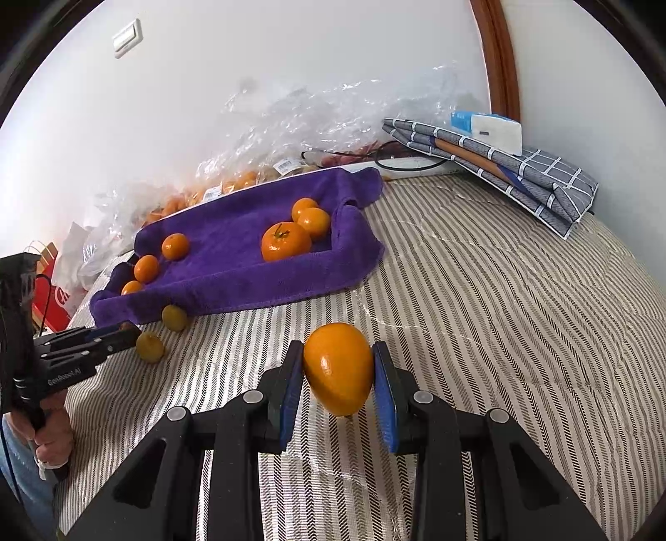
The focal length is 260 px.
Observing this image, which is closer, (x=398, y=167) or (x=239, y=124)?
(x=398, y=167)

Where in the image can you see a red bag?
(54, 300)

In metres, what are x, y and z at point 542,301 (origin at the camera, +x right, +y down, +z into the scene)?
(0.155, 0.014, 0.149)

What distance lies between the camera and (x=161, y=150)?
1.421 ft

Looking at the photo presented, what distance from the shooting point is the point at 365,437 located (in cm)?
11.6

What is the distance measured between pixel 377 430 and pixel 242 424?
0.082 metres

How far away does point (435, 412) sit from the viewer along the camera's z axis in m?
0.068

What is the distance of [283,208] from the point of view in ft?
1.087

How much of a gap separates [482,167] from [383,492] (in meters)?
0.320

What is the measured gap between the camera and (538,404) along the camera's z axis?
0.100 meters

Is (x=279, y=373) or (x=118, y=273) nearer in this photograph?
(x=279, y=373)

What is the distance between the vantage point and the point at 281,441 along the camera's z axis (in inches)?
2.51

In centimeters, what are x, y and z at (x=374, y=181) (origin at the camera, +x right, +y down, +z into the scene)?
(4.7, -13.1, 31.1)

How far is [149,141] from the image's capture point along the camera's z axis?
16.19 inches

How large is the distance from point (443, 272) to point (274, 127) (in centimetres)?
42.7

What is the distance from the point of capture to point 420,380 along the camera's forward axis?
13.4 centimetres

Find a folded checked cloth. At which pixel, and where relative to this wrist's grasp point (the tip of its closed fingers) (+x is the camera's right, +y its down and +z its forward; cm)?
[500,167], offset (18.1, -16.7, 9.5)

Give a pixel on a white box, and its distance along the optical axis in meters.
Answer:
(491, 129), 0.278 meters

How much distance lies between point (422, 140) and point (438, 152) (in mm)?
33

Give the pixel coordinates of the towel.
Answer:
[250, 258]

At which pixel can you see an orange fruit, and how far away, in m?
[338,368], 0.100 m

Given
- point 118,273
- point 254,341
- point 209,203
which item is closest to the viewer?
point 254,341
